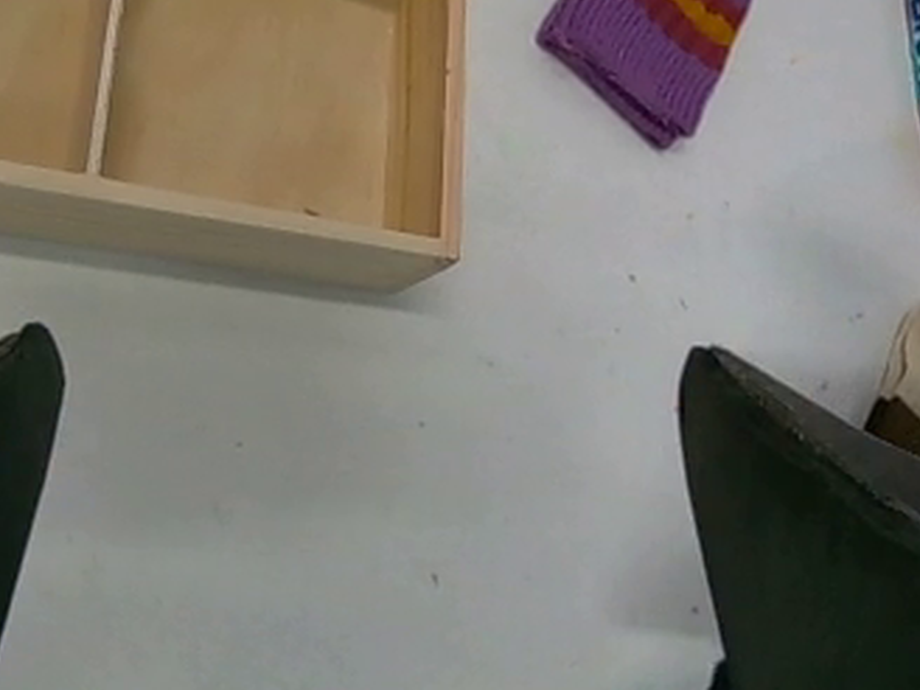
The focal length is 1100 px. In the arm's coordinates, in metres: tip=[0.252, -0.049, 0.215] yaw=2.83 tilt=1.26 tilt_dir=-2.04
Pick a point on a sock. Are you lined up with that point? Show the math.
Sock: at (649, 18)
Where the gripper would land if lowered vertically: (83, 499)
Offset right in the picture: about 0.202 m
Offset up in the picture: about 0.204 m
Picture right, in the arm's axes = (cos(yaw), sin(yaw)) = (cos(2.83), sin(2.83)) = (-0.952, 0.307)
Picture up, in the arm's axes = (-sin(yaw), cos(yaw)) = (-0.307, -0.952)
Move = offset right * picture right + offset up * picture up = 0.202 * (-0.952, 0.307) + 0.204 * (-0.307, -0.952) = (-0.255, -0.132) m
Goal = tip + move = (0.252, -0.049) + (-0.255, -0.132) = (-0.003, -0.181) m
Distance to move = sqrt((-0.255)^2 + (-0.132)^2) = 0.287 m
Lined up (within 0.02 m)? 0.287 >= 0.02, so no
